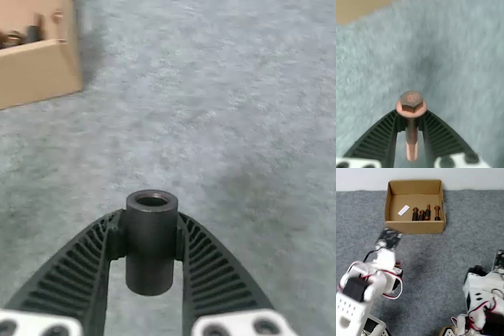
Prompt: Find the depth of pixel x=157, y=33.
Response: Roughly 36.2 centimetres from the viewpoint.

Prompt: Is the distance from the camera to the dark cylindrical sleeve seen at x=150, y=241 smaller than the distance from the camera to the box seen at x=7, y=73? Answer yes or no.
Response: yes

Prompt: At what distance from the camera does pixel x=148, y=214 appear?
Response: 12.0 centimetres.

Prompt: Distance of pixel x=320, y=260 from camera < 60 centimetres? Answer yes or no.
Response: yes

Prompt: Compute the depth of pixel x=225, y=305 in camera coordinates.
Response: The depth is 8.4 centimetres.

